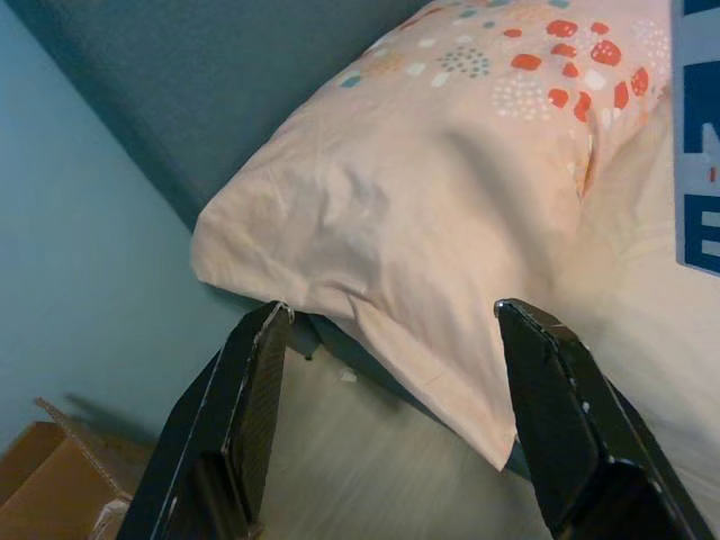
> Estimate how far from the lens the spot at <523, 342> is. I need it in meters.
Roughly 0.097 meters
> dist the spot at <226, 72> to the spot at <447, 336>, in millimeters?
Roughly 368 millimeters
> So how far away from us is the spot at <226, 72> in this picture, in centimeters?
Roughly 50.6 centimeters
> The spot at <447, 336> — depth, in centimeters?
Roughly 42.0 centimeters
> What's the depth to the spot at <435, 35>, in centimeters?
Roughly 54.7 centimeters
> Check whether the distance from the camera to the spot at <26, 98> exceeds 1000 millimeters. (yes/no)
No
